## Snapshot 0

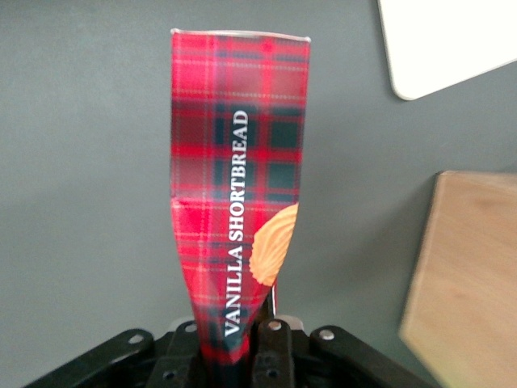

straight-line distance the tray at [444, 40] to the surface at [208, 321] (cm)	55.9
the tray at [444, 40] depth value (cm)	47.9
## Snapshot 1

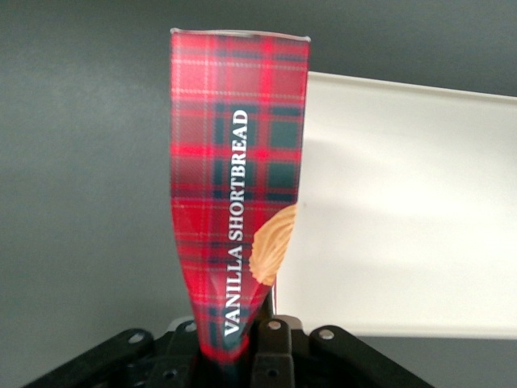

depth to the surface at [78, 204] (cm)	30.1
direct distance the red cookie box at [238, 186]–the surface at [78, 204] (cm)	26.9
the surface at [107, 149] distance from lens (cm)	29.8
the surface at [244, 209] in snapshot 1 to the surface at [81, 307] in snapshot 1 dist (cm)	30.3
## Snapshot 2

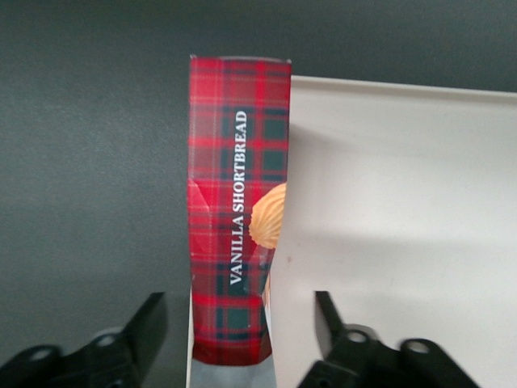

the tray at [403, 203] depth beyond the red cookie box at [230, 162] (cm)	10.5
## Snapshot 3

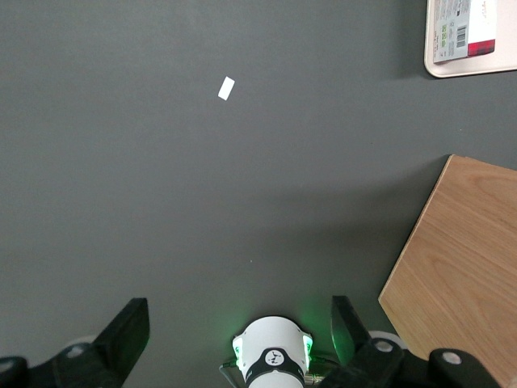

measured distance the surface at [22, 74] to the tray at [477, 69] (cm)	80.6
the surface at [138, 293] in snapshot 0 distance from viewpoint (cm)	50.7
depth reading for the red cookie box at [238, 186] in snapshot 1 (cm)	9.3
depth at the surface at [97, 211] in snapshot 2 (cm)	21.9
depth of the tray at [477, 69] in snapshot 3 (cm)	55.4
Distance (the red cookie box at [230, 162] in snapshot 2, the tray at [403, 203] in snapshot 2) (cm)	15.9
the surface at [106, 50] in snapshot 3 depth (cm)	54.1
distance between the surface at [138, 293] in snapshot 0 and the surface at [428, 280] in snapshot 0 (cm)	50.6
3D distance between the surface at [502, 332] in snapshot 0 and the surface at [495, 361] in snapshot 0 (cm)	4.5
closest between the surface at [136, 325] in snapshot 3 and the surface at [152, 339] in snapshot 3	surface at [136, 325] in snapshot 3
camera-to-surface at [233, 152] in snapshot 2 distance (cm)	12.7
